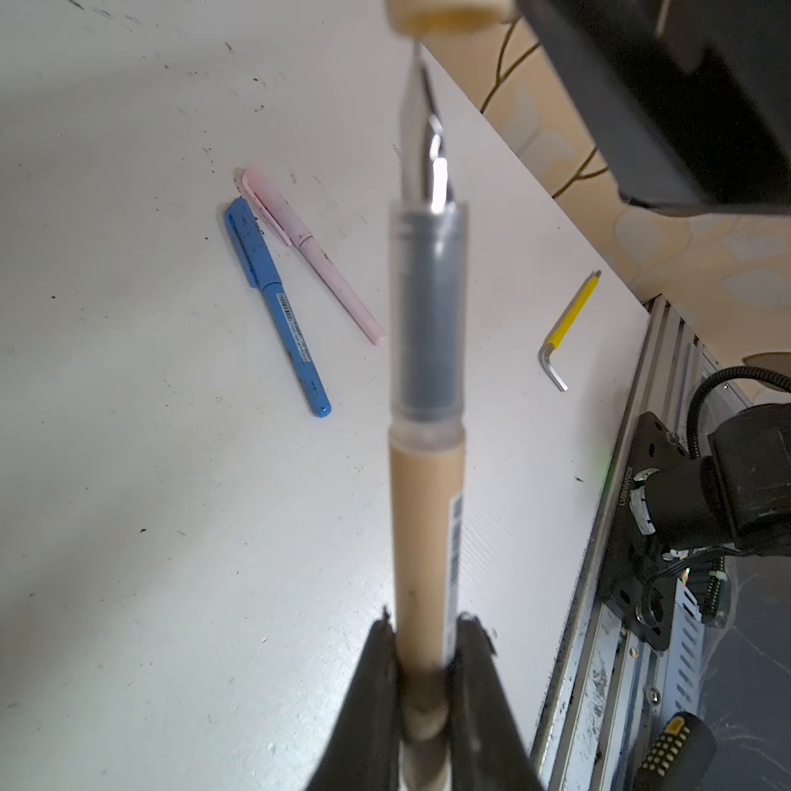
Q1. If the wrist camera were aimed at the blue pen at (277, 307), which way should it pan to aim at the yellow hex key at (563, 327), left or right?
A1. Right

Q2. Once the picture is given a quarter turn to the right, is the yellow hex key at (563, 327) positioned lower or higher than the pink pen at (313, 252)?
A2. Lower

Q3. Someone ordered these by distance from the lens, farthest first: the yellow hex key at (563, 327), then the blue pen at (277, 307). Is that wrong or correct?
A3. Correct

